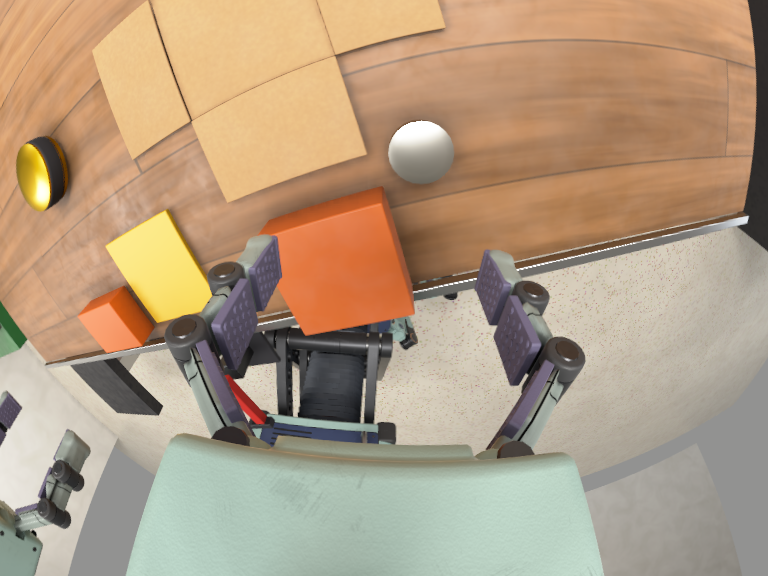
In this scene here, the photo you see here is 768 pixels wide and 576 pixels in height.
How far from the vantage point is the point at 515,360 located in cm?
10.1

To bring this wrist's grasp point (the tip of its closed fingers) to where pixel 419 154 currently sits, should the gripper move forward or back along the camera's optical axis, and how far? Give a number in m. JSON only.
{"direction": "forward", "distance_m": 0.129}

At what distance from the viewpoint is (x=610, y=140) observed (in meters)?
0.259

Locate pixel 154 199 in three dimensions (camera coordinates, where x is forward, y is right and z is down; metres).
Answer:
(0.308, -0.277, -0.107)

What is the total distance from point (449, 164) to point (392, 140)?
57mm

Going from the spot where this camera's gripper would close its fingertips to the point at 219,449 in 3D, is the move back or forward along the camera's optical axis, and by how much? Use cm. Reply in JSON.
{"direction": "back", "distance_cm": 9.5}

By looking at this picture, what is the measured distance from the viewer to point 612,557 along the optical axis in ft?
9.208

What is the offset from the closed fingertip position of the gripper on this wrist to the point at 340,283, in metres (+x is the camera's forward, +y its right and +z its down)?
(0.176, -0.041, 0.004)

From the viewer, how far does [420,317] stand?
5.038 feet

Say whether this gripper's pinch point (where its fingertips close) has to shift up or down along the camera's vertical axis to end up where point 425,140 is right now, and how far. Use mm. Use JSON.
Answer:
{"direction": "up", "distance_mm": 122}

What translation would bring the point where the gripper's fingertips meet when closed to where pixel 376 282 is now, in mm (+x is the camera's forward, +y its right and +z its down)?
(175, -5, 3)

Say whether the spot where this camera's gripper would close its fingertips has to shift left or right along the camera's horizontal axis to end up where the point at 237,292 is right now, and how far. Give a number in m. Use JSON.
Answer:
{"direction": "left", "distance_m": 0.049}

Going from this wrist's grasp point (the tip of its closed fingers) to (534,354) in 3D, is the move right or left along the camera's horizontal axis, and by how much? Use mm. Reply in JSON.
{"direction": "right", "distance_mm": 51}

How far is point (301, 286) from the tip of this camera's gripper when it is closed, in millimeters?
197

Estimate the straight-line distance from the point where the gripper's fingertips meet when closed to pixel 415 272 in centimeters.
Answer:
23.0

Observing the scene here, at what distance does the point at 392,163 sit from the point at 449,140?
56mm

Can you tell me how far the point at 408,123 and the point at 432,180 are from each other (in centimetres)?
5.8

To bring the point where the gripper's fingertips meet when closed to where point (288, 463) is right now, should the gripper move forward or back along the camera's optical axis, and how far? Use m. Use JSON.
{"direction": "back", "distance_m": 0.095}

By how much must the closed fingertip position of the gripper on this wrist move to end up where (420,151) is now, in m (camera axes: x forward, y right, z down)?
(0.128, 0.035, -0.114)

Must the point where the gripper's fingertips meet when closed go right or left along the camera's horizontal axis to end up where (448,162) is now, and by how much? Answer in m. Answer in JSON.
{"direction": "right", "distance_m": 0.061}
